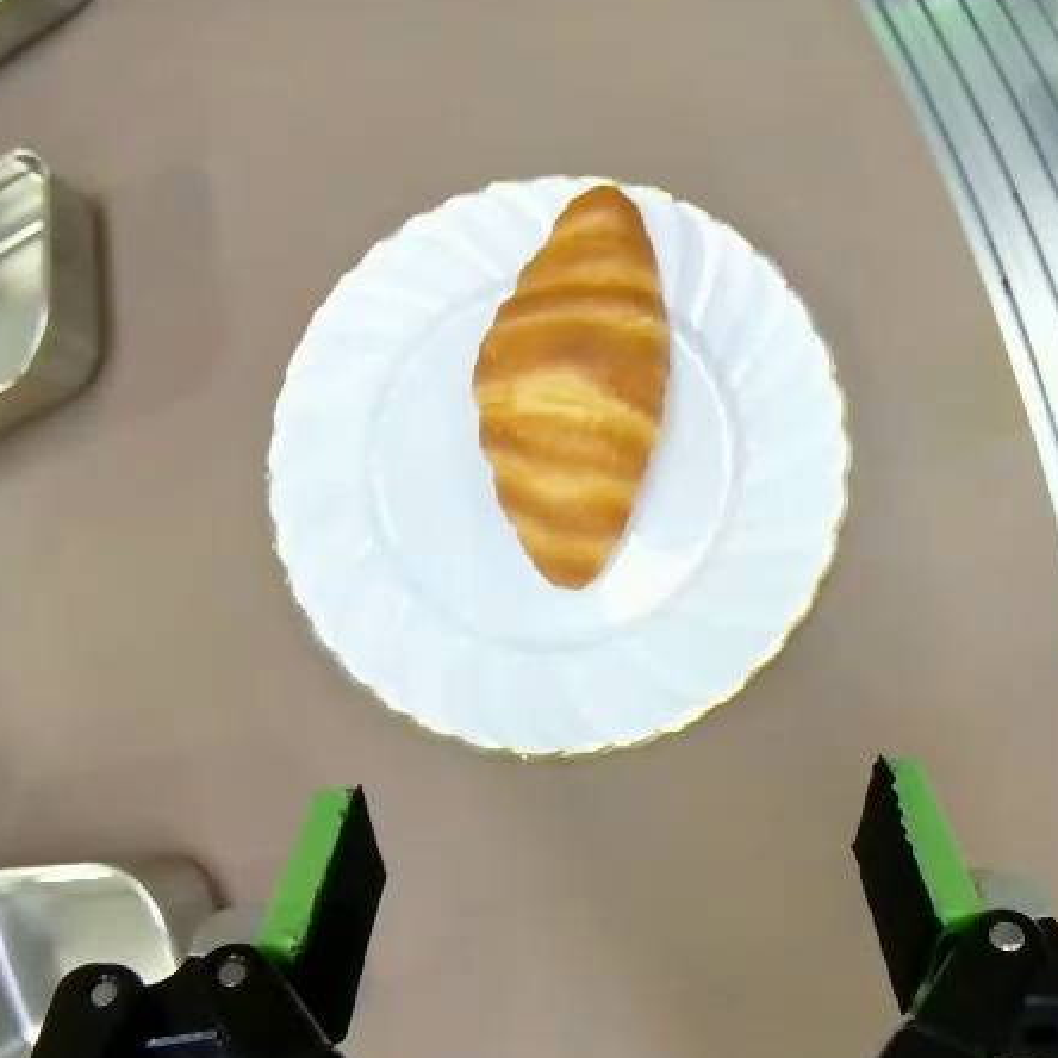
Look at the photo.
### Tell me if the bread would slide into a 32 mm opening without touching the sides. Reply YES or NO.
NO.

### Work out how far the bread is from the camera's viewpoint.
278 mm.

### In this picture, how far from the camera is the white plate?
327 mm.

